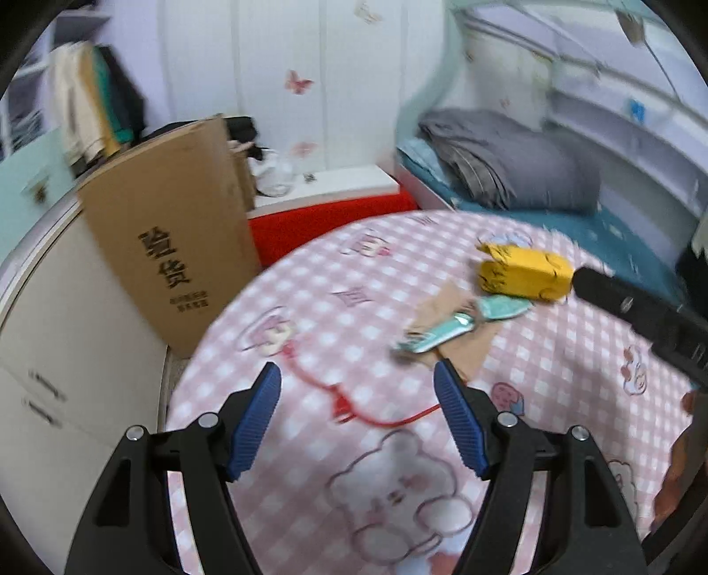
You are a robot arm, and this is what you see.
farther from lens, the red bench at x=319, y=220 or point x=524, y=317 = red bench at x=319, y=220
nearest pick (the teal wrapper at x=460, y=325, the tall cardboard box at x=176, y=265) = teal wrapper
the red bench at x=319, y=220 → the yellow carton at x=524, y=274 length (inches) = 40
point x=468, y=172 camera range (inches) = 35
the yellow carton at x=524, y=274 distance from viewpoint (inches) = 8
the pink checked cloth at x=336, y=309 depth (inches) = 9
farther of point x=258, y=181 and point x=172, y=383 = point x=258, y=181
